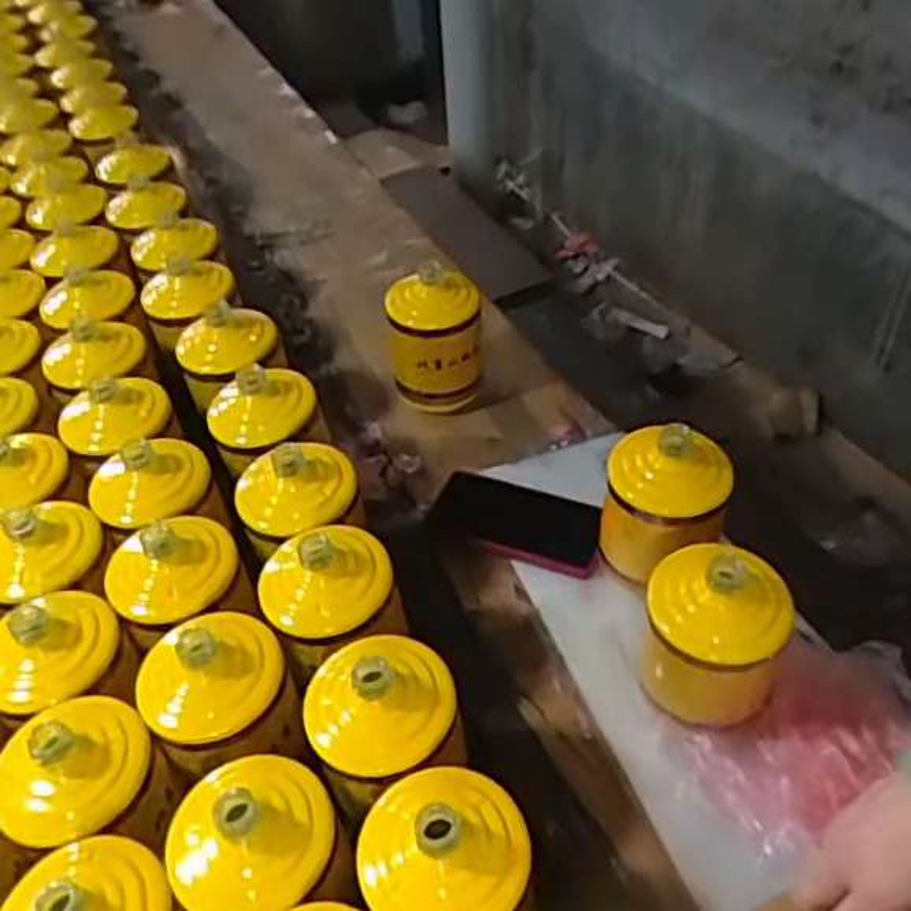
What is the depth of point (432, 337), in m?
0.914
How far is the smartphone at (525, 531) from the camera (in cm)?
84.5
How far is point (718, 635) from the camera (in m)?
0.612
